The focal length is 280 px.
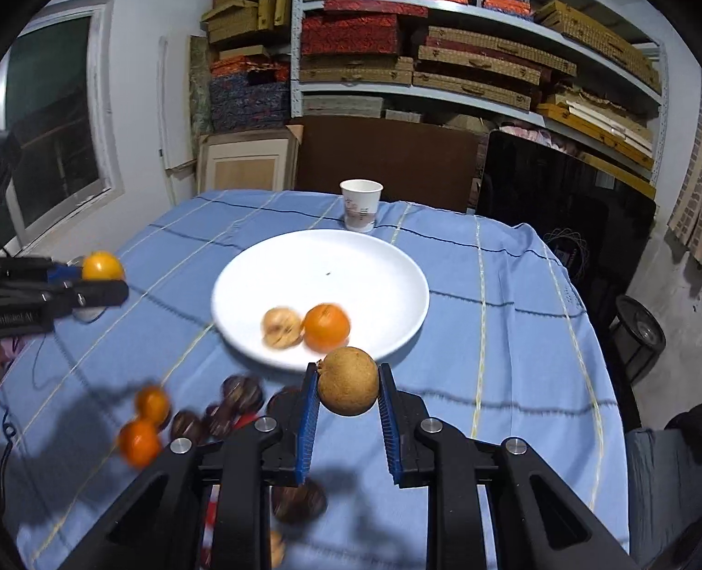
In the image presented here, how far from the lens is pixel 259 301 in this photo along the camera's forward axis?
0.338 m

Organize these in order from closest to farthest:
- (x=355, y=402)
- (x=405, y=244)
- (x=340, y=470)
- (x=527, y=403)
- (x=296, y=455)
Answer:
(x=296, y=455) < (x=355, y=402) < (x=340, y=470) < (x=527, y=403) < (x=405, y=244)

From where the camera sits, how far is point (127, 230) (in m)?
1.105

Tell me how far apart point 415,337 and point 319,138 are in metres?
1.204

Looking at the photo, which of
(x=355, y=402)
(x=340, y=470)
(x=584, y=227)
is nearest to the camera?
(x=355, y=402)

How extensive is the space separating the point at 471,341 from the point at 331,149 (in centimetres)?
118.3

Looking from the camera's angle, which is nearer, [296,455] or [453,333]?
[296,455]

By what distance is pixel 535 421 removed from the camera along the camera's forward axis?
0.696ft

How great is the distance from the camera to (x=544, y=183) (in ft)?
3.048

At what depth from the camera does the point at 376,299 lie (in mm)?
352

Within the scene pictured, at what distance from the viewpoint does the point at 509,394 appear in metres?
0.241

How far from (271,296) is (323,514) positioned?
26.0 centimetres

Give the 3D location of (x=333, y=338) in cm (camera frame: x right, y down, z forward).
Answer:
(-1.7, 5.0, 26.3)

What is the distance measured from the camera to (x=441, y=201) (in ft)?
3.973

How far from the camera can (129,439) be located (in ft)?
0.503

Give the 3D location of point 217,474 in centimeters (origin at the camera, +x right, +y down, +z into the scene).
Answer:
(-3.6, 5.0, 5.7)

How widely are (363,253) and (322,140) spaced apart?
1045 mm

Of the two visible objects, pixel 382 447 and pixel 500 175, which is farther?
pixel 500 175

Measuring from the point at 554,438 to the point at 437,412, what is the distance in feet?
0.431

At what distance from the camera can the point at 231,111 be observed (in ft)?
4.331

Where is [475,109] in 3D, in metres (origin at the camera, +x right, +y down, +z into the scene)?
(0.567, -0.817, 1.026)

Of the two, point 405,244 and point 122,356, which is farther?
point 405,244

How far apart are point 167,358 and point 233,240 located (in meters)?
0.263
